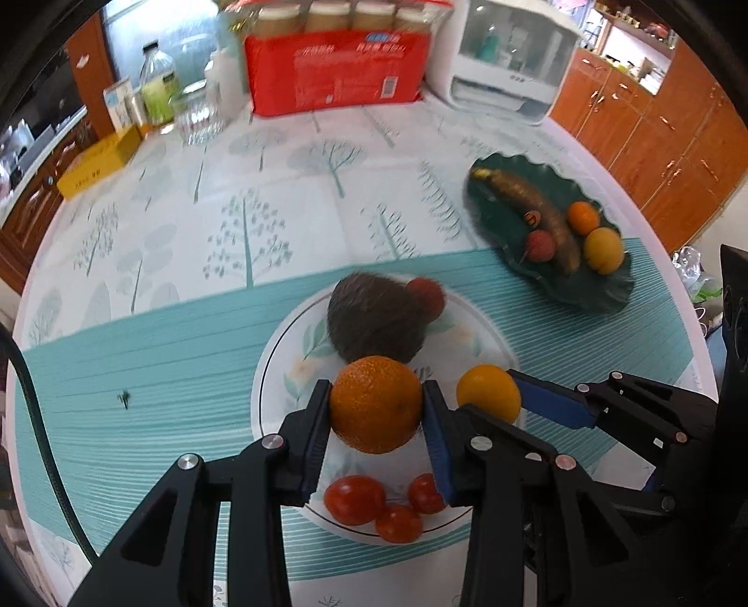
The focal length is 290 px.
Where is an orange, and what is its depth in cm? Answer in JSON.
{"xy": [375, 395], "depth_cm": 9.8}
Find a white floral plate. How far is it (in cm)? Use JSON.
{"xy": [299, 355], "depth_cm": 20.0}
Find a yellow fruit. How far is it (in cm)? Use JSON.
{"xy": [486, 386], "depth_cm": 12.3}
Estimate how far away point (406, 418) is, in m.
0.099
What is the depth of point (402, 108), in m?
0.387
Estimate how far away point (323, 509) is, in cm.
15.4
